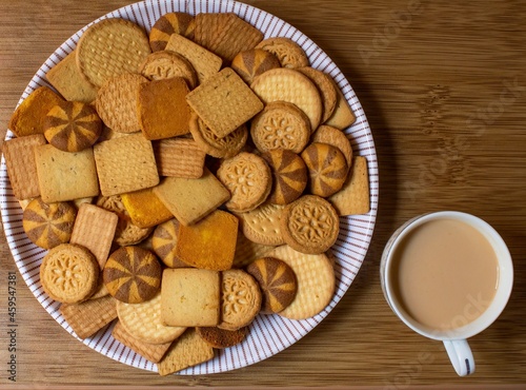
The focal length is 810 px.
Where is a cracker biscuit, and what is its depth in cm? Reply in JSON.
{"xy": [224, 102], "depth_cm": 55.5}
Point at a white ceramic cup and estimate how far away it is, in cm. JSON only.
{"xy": [477, 325], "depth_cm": 56.2}
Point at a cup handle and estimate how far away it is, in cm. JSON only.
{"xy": [460, 356], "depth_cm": 55.1}
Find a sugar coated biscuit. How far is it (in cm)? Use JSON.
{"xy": [110, 50], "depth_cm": 56.9}
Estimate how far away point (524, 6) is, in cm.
62.1
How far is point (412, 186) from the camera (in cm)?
61.4
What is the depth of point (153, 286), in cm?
56.7
